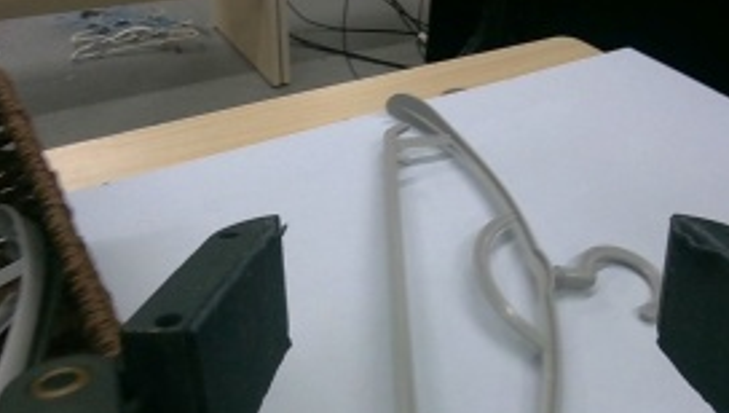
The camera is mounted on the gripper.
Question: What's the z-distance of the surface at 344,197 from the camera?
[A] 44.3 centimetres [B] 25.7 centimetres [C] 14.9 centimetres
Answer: [A] 44.3 centimetres

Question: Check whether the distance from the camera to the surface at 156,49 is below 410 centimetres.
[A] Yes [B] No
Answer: [A] Yes

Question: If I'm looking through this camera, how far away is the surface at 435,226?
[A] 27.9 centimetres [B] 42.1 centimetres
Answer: [B] 42.1 centimetres

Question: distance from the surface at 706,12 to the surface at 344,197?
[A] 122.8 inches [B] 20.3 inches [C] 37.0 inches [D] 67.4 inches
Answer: [C] 37.0 inches

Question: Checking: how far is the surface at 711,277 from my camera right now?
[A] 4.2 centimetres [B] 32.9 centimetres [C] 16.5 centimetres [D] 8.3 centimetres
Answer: [D] 8.3 centimetres

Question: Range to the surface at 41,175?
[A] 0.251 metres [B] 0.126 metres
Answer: [A] 0.251 metres

